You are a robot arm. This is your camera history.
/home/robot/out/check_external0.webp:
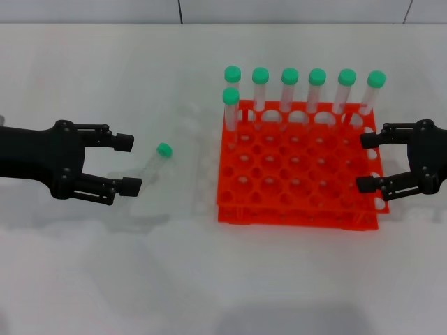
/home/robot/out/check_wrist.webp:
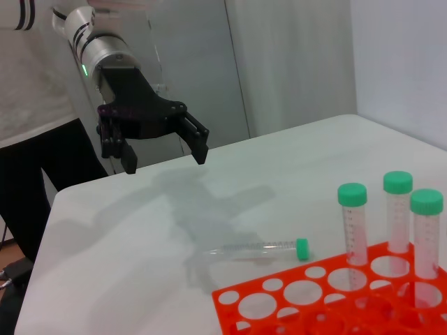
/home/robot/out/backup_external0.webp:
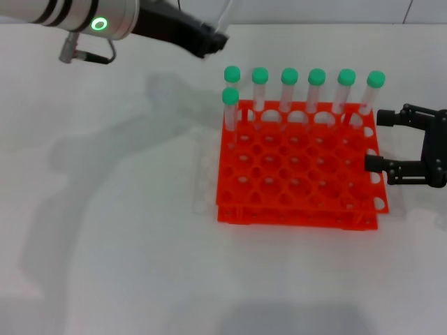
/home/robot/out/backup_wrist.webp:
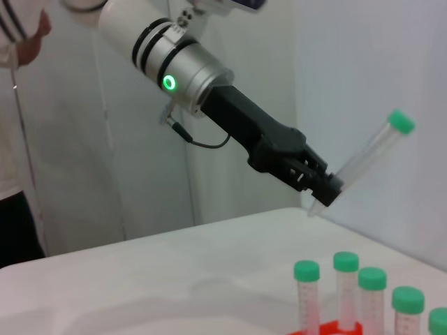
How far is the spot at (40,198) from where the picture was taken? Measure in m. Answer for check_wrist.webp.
~1.084 m
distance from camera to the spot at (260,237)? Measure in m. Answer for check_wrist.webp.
~0.514 m
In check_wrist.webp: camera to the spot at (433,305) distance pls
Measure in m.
~0.320 m
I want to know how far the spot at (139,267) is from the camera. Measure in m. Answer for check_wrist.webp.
~0.503 m
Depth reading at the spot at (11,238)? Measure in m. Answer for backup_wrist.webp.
~1.017 m
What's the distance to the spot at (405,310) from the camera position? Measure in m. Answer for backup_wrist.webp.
~0.313 m
